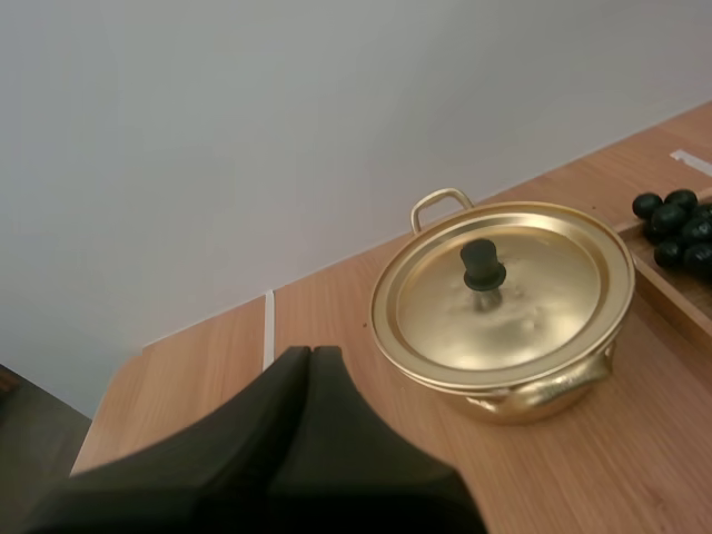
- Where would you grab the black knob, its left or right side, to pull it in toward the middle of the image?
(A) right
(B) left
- (B) left
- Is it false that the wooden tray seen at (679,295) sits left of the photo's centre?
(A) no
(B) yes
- (B) yes
